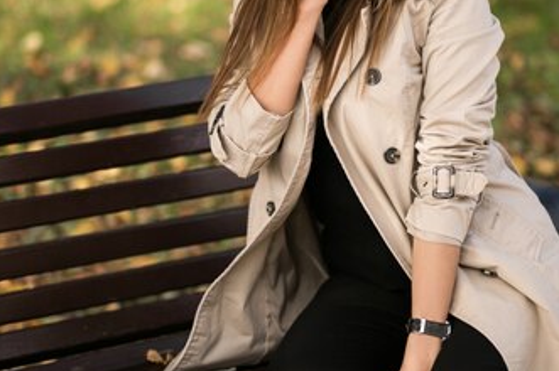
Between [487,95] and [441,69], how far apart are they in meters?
0.12

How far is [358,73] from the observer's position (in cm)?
378

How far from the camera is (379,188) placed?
12.3 feet

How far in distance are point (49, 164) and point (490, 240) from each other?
1181mm

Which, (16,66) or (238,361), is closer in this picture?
(238,361)

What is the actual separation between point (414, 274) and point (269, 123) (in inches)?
19.6

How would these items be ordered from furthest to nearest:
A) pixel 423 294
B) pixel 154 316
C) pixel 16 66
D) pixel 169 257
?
pixel 16 66 → pixel 169 257 → pixel 154 316 → pixel 423 294

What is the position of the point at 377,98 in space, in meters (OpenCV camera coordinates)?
(0.23, -0.20, 3.74)

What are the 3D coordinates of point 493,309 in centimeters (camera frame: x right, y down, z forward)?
(49, 28, 365)

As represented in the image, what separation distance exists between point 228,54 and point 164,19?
5365 millimetres

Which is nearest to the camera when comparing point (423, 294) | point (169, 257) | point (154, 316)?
point (423, 294)

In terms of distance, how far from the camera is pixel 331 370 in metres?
3.67

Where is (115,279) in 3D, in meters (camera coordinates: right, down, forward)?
(-0.44, 0.25, 4.27)

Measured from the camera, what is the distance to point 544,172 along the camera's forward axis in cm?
730

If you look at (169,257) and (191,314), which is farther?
(169,257)

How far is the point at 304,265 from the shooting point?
13.4 ft

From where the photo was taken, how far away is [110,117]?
4.30 m

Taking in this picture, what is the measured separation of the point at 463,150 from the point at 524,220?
10.7 inches

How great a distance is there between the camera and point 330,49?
3806mm

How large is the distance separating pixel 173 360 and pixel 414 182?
779mm

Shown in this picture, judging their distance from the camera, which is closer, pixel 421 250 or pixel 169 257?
pixel 421 250

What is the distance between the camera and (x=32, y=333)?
4.18 m

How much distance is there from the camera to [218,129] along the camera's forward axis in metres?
3.90
